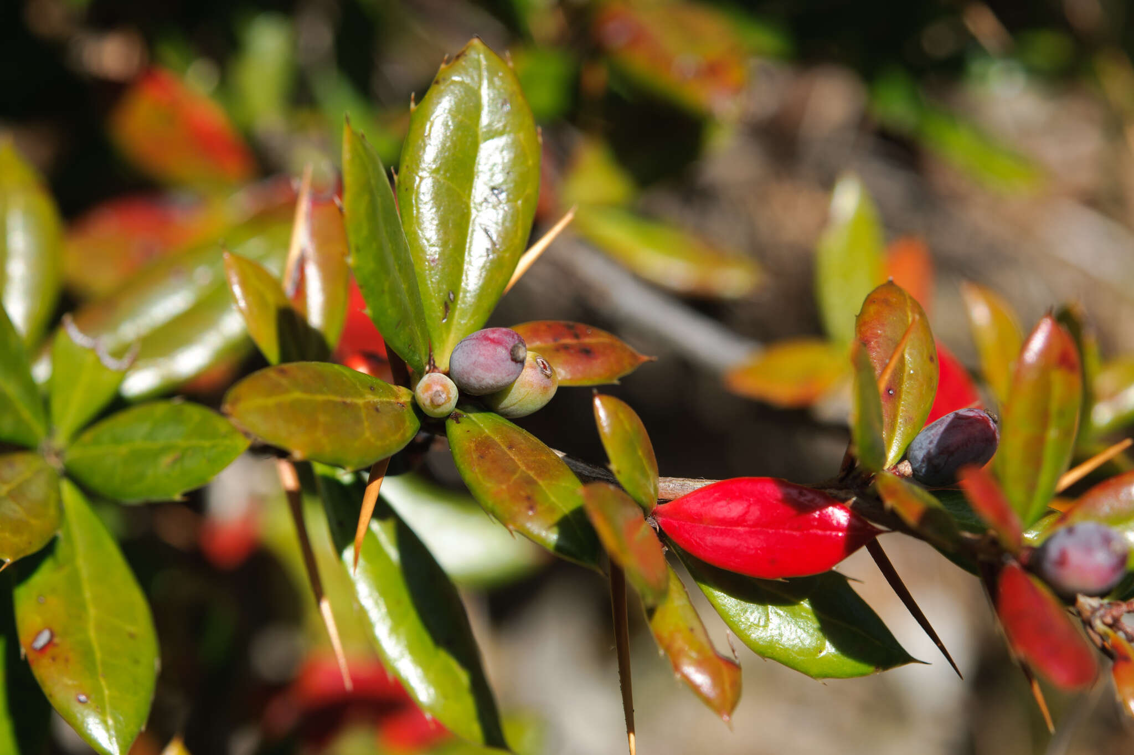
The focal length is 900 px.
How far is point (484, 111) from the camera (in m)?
0.09
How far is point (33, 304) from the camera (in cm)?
12.6
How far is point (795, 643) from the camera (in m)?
0.08
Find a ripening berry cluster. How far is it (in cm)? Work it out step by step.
Position in the image: (490, 376)
Edges: (417, 384), (553, 370)
Span in pixels = sqrt((553 - 417)**2 + (384 - 370)**2) = 137 px
Physical span ~ 1.2 cm
Distance = focal length * physical span / span in pixels = 900 * 1.2 / 137 = 7.9 cm
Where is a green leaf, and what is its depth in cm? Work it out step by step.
Position in the image: (468, 190)
Edges: (446, 368), (480, 41)
Span in pixels = sqrt((480 - 446)**2 + (368 - 41)**2) = 329 px
Physical span ~ 3.2 cm
Distance = focal length * physical span / span in pixels = 900 * 3.2 / 329 = 8.8 cm
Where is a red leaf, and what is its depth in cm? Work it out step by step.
Position in the image: (763, 527)
Edges: (654, 518), (875, 537)
Span in pixels = sqrt((875 - 654)**2 + (537 - 518)**2) = 222 px
Physical span ~ 1.9 cm
Distance = focal length * physical span / span in pixels = 900 * 1.9 / 222 = 7.7 cm
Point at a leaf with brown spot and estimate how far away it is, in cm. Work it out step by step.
Position in the image: (89, 631)
Edges: (62, 482), (114, 754)
Span in pixels = sqrt((114 - 62)**2 + (754 - 482)**2) = 277 px
Physical span ~ 2.9 cm
Distance = focal length * physical span / span in pixels = 900 * 2.9 / 277 = 9.4 cm
